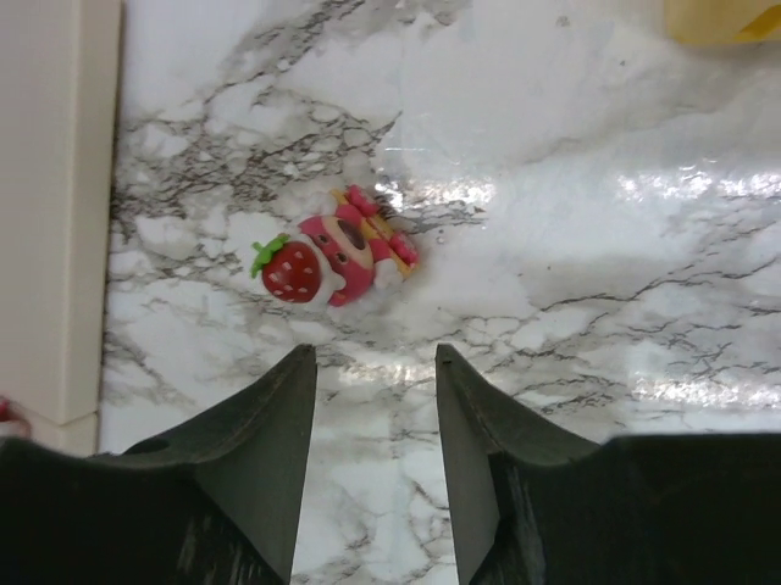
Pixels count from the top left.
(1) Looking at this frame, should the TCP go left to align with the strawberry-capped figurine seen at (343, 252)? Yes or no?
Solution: yes
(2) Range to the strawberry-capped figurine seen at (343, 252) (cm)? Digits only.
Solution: 16.9
